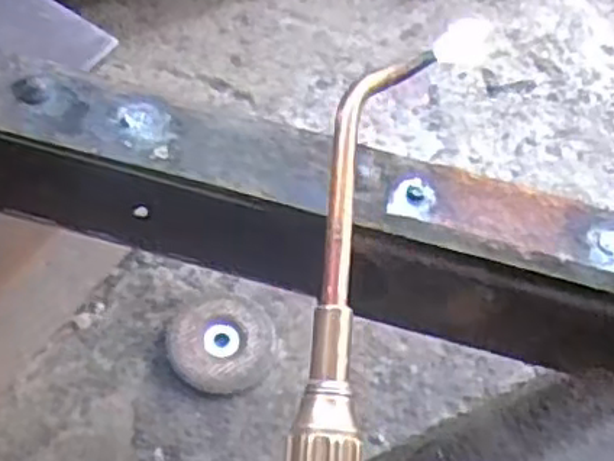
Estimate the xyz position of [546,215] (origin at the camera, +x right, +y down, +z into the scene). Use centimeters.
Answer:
(12.3, -0.8, 43.1)

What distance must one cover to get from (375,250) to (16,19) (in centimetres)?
31.6

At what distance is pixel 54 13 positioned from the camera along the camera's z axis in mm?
570

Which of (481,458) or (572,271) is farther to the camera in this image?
(481,458)

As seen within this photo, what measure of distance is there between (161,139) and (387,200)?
0.385ft

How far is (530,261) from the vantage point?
415mm

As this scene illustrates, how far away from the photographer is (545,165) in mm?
843

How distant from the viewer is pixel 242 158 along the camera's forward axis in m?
0.423

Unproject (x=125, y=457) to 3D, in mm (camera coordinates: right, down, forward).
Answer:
(-145, 181, 664)

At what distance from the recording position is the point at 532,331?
1.477 ft

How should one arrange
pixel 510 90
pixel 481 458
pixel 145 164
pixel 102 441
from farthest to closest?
pixel 510 90 → pixel 481 458 → pixel 102 441 → pixel 145 164

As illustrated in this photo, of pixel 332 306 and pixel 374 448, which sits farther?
pixel 374 448

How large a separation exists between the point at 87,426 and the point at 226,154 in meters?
0.347

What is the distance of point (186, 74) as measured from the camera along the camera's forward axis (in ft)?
2.886

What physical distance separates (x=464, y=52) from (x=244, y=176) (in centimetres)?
12.4

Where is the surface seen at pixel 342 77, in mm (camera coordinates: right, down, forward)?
(38, -163, 895)

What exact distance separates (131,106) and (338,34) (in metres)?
0.540

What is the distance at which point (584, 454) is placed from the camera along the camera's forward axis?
0.828m

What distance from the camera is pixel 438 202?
0.424 meters

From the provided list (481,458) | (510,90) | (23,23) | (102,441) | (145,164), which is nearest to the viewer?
(145,164)

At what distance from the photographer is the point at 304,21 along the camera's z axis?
92.8 centimetres

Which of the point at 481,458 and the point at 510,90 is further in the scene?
the point at 510,90

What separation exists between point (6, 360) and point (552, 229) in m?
0.475
